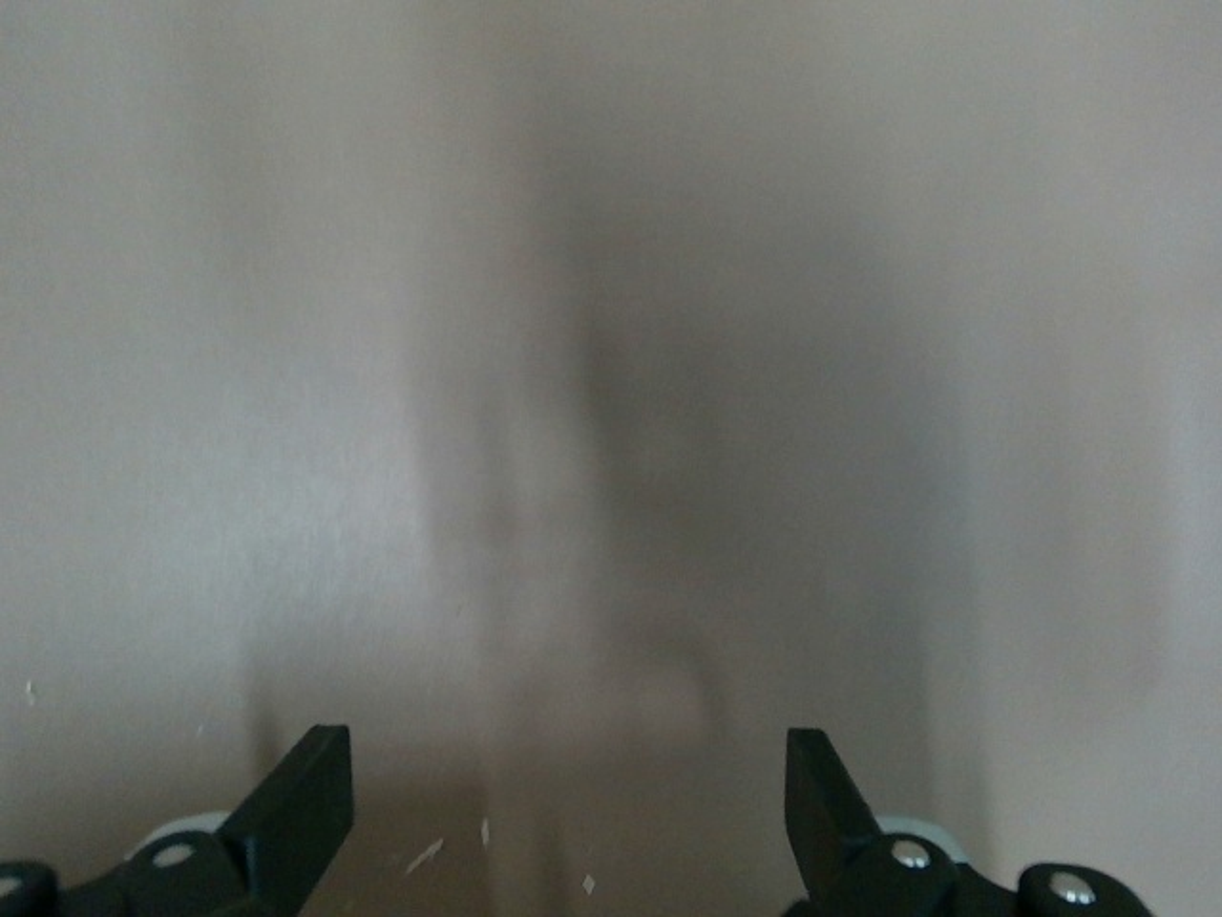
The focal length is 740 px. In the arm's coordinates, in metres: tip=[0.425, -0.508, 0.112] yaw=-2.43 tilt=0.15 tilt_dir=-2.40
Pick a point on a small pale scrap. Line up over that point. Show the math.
Small pale scrap: pixel (434, 849)
Spot straight below the gripper: (541, 604)
Error right in the picture ≈ -0.045 m
Error up in the picture ≈ -0.093 m
Picture right, in the arm's axes = (cos(yaw), sin(yaw)) = (cos(-2.43), sin(-2.43)) = (-0.757, -0.653)
Picture up, in the arm's axes = (-sin(yaw), cos(yaw)) = (0.653, -0.757)
Move = error right · picture right + error up · picture up = -0.045 · (-0.757, -0.653) + (-0.093) · (0.653, -0.757) = (-0.027, 0.100) m
New position = tip + move = (0.425, -0.508) + (-0.027, 0.100) = (0.398, -0.408) m
Length of the move = √((-0.027)² + 0.100²) = 0.104 m
Already lined up (within 0.02 m)? 0.104 ≥ 0.02, so no
